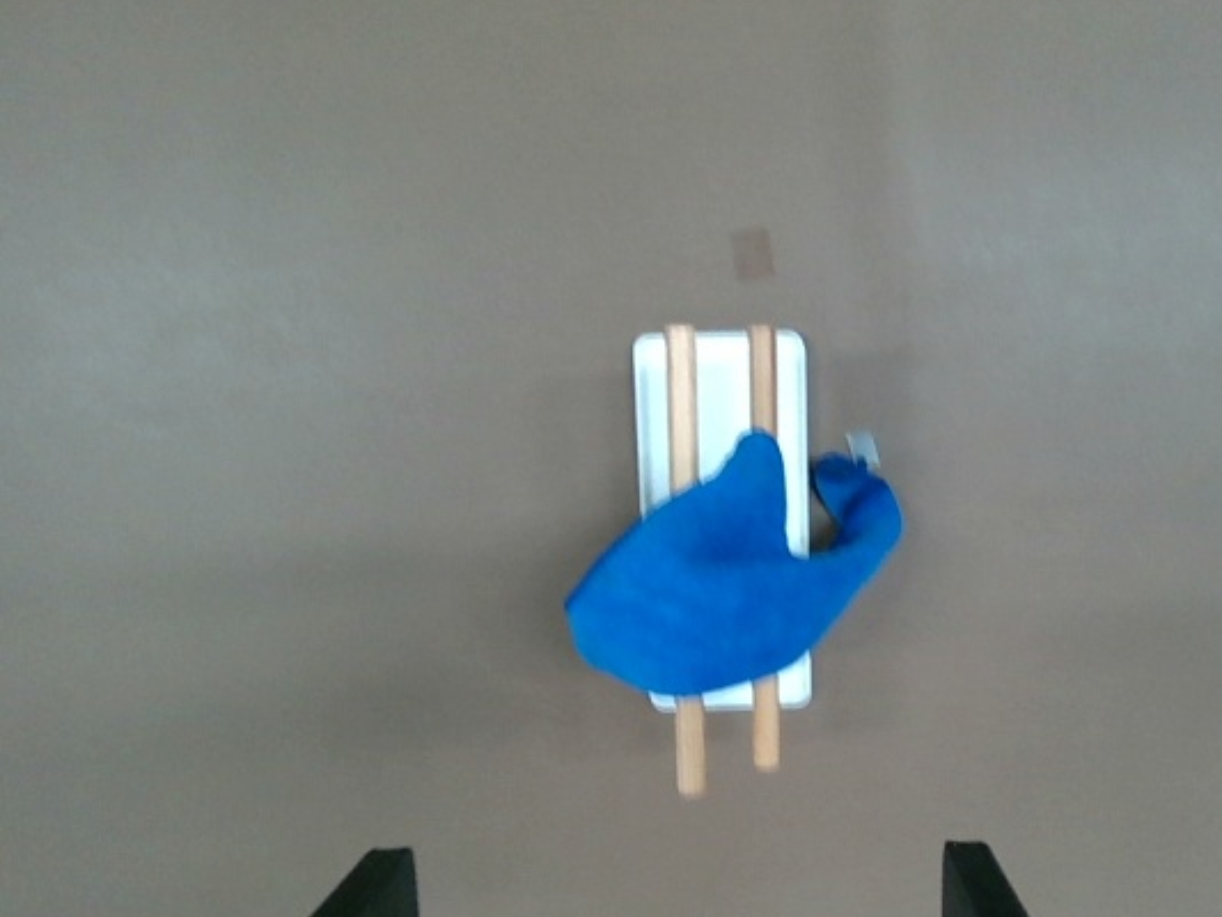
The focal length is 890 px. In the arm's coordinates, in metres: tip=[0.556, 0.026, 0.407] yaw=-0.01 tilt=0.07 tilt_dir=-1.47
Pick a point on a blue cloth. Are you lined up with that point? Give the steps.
Blue cloth: pixel (700, 601)
Where the gripper would land: (714, 568)
Gap right in the image ≈ -0.007 m
Gap up in the image ≈ -0.015 m
Image right, in the arm's axes = (cos(yaw), sin(yaw)) = (cos(-0.01), sin(-0.01)) = (1.000, -0.010)
Image up, in the arm's axes = (-sin(yaw), cos(yaw)) = (0.010, 1.000)
Move = gap right × image right + gap up × image up = -0.007 × (1.000, -0.010) + (-0.015) × (0.010, 1.000) = (-0.007, -0.015) m
Target = tip + move = (0.556, 0.026) + (-0.007, -0.015) = (0.549, 0.011) m
Length of the move = √((-0.007)² + (-0.015)²) = 0.017 m
Lined up (within 0.02 m)? 0.017 < 0.02, so yes
